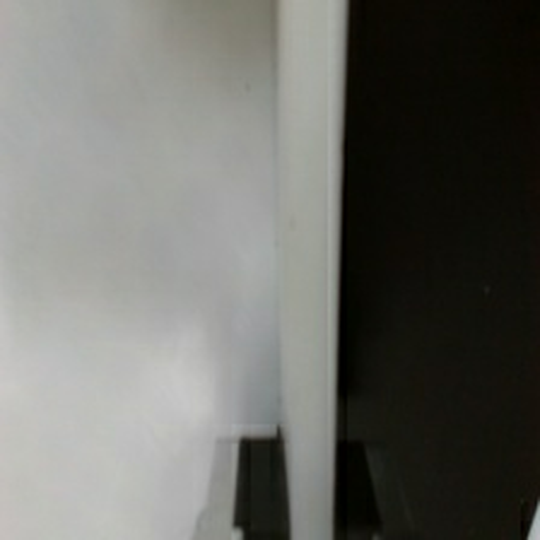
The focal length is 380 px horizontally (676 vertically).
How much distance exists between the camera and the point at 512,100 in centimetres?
8.1

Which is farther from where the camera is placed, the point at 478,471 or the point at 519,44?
the point at 478,471

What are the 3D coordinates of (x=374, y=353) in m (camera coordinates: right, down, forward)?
(0.024, 0.012, 0.092)

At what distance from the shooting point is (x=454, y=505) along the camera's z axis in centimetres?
10.3

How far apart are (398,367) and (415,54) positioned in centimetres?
4.1

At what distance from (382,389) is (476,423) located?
0.026 metres

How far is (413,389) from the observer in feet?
0.310

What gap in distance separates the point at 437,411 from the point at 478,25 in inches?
2.03

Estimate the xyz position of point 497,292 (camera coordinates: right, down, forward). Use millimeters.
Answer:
(53, 4, 91)

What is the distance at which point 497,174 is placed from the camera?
0.084 m

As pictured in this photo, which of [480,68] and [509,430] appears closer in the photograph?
[480,68]

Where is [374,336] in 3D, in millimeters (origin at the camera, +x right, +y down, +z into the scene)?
(24, 9, 91)

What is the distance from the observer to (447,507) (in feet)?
0.339

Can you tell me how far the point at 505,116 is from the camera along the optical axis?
0.082 meters

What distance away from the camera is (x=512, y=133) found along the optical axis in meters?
0.083

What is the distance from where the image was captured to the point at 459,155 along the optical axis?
0.082 metres

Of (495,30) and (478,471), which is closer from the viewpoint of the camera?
(495,30)

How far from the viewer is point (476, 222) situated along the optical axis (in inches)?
3.36

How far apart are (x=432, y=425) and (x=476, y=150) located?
0.131ft

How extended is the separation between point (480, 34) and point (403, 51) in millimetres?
16

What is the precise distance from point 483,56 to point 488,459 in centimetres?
5.9
